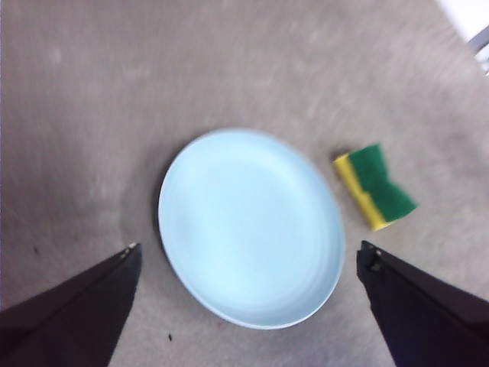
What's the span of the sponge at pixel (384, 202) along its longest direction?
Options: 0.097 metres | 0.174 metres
0.097 metres

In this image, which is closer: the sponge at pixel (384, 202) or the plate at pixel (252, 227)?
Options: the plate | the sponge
the plate

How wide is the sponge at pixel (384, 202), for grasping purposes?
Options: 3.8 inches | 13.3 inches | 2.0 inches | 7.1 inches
2.0 inches

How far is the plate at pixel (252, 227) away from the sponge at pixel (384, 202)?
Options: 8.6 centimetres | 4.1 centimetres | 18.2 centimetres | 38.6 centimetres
18.2 centimetres

